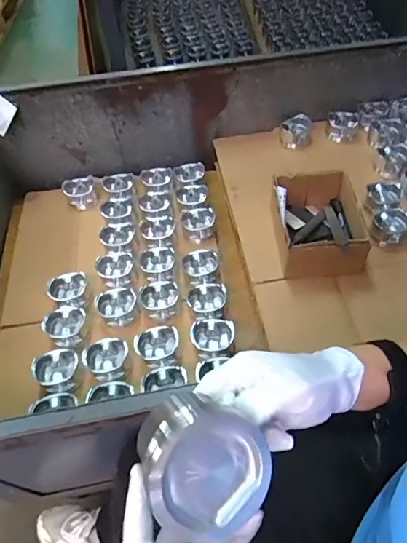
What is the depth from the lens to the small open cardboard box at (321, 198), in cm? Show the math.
Opposite edges: (322, 172), (322, 277)
Physical size across the line of sight ≈ 20.4 cm
Size in pixels = 277 − 172 = 105 px
Focal length ≈ 420 px
Depth = focal length × physical size / size in pixels = 420 × 20.4 / 105 = 81.6 cm
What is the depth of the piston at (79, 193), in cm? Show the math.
Opposite edges: (62, 192), (97, 192)
Physical size across the line of sight ≈ 8.4 cm
Size in pixels = 97 − 62 = 35 px
Depth = focal length × physical size / size in pixels = 420 × 8.4 / 35 = 100.8 cm
